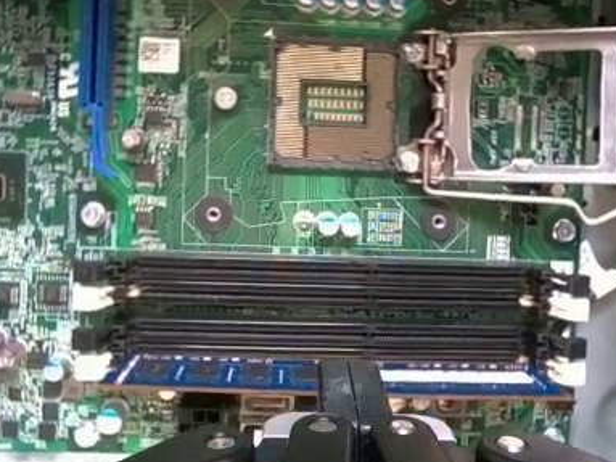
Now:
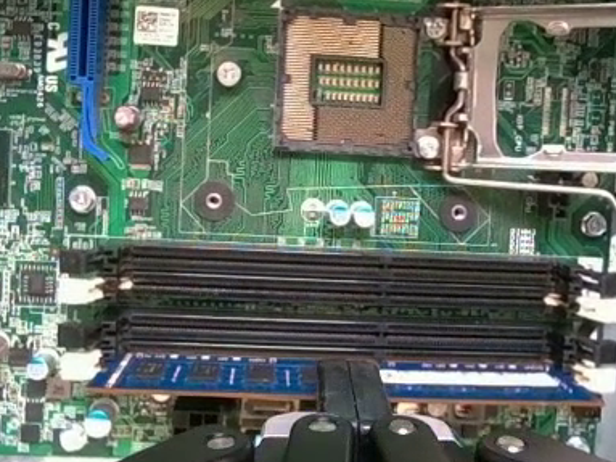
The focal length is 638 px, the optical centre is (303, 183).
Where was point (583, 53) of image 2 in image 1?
[550, 74]
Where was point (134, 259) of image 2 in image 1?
[141, 269]
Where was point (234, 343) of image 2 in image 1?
[233, 345]
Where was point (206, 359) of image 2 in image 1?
[208, 360]
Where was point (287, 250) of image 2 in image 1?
[281, 258]
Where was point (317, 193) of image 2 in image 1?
[308, 206]
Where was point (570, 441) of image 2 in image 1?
[546, 432]
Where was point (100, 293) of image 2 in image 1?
[110, 300]
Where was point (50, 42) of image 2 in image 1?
[62, 71]
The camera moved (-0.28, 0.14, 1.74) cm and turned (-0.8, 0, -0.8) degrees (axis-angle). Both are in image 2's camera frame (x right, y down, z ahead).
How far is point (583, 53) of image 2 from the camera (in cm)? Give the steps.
In image 1: (550, 74)
Lens distortion: small
With the camera's turn undone = (550, 74) rotated by (0.8, 0, 0.8) degrees = (552, 68)
Shift in x = 552 - 583 = -31 px
Pixels from centre = 552 - 303 = 249 px
Depth = (focal length × move right - pixels from centre × move ahead) / shift = (638 × (-0.28) - 249 × 1.74) / (-31) = (-178.64 - 433.26) / (-31) = -611.9 / (-31) = 19.7 cm
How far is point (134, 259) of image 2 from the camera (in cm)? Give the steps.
In image 1: (141, 269)
Lens distortion: small
With the camera's turn undone = (141, 269) rotated by (0.8, 0, 0.8) degrees = (140, 258)
Shift in x = 140 - 134 = 6 px, too small to triangulate
Depth by eye ≈ 18.6 cm
